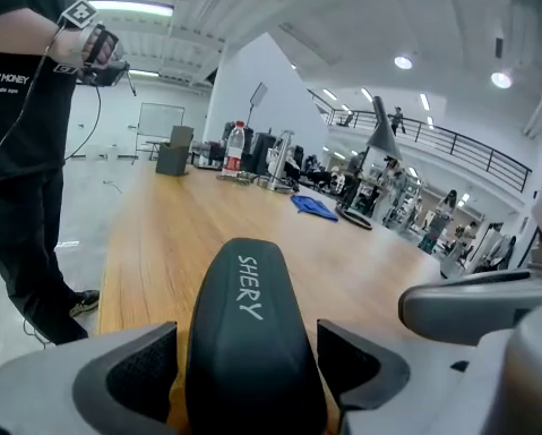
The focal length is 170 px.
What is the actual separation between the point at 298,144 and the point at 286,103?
1.095m

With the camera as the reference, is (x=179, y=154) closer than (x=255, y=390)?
No

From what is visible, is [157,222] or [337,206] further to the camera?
[337,206]

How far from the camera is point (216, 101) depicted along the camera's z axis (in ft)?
8.932

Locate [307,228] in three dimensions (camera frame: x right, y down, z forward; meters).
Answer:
(0.084, 0.024, 0.393)

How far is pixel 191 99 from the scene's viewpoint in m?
3.867

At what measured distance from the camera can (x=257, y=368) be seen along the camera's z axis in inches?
2.58

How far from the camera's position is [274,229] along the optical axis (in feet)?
1.074

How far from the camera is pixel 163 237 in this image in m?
0.195

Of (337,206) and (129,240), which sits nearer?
(129,240)

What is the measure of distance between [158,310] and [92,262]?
4.741ft

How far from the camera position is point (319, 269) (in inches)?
9.58

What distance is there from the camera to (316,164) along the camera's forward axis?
4709 mm

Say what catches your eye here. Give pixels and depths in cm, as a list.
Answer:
- black case (247, 315): 8.9 cm

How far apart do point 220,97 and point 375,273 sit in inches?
138.67

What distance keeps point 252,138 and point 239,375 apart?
12.977ft

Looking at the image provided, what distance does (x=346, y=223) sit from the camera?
56.7 cm

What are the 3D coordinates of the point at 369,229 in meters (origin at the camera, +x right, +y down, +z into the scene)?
(0.371, 0.037, 0.608)
